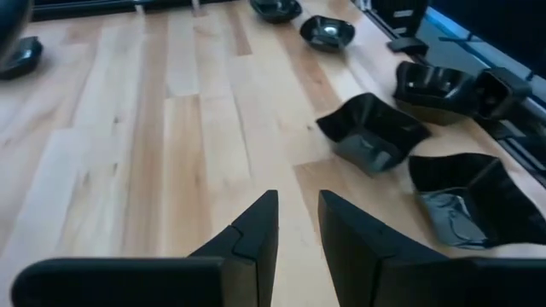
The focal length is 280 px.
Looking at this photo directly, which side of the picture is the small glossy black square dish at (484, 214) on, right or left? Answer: right
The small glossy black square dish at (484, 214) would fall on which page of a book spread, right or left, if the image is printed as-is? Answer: right
